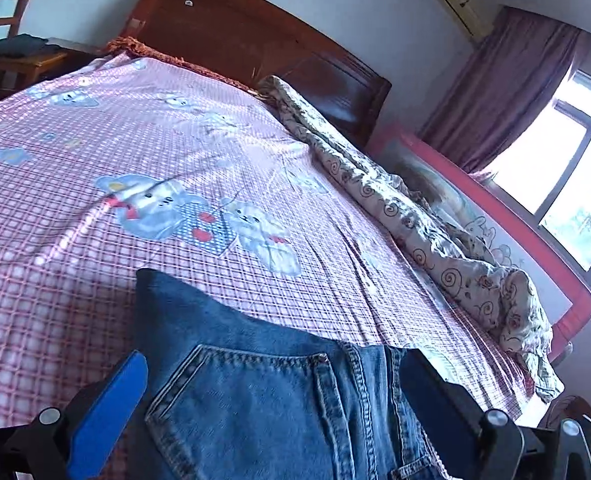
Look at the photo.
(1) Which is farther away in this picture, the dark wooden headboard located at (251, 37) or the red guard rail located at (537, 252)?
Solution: dark wooden headboard
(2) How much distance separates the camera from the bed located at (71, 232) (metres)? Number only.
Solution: 0.234
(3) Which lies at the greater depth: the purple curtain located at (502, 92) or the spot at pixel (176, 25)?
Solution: purple curtain located at (502, 92)
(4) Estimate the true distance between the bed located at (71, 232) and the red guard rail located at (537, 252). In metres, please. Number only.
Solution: 1.574
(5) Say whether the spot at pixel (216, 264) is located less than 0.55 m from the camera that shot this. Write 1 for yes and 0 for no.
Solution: 1
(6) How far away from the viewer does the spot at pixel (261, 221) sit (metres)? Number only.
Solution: 0.480
